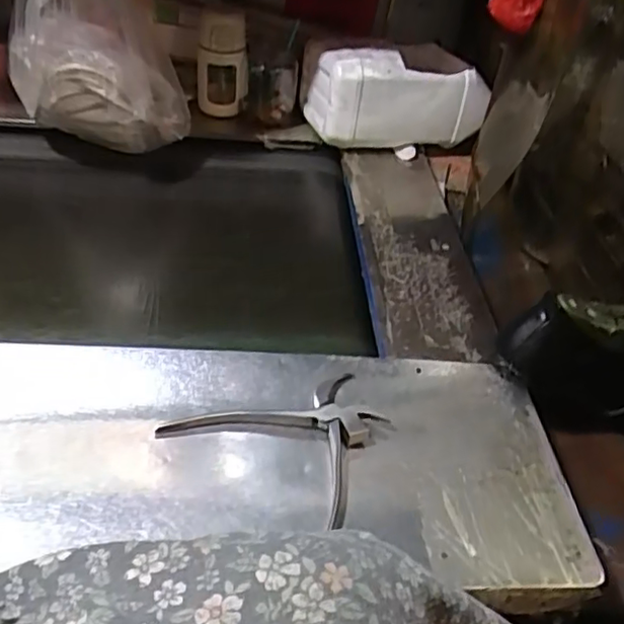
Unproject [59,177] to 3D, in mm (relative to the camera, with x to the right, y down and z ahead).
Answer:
(-348, -185, 871)

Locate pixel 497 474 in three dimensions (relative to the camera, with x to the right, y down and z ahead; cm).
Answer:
(15.6, 13.6, 53.1)

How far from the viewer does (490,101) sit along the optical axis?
0.938 metres

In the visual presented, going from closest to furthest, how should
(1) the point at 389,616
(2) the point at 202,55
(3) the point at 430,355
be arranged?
(1) the point at 389,616
(3) the point at 430,355
(2) the point at 202,55

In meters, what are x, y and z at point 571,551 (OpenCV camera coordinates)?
(0.197, 0.182, 0.480)

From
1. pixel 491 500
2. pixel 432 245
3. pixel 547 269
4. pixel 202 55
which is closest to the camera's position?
pixel 491 500

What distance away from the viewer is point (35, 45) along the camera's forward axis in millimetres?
759

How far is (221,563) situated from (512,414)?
35.3 cm

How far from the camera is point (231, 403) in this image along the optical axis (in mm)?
561

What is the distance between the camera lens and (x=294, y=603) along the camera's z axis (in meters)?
0.306

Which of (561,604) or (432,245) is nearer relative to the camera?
(561,604)

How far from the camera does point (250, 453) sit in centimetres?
52.6

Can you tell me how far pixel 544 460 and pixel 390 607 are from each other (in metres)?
0.273

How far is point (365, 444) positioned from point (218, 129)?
0.655 m

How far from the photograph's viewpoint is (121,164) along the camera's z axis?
942 mm

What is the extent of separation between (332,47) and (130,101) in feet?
1.189

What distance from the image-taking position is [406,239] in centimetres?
80.6

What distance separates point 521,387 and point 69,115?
2.135 ft

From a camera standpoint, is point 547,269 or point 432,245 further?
point 547,269

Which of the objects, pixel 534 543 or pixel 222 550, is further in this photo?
pixel 534 543

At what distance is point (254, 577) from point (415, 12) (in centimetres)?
106.8

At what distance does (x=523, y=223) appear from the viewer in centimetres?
94.0

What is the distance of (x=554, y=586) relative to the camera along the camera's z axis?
1.506ft
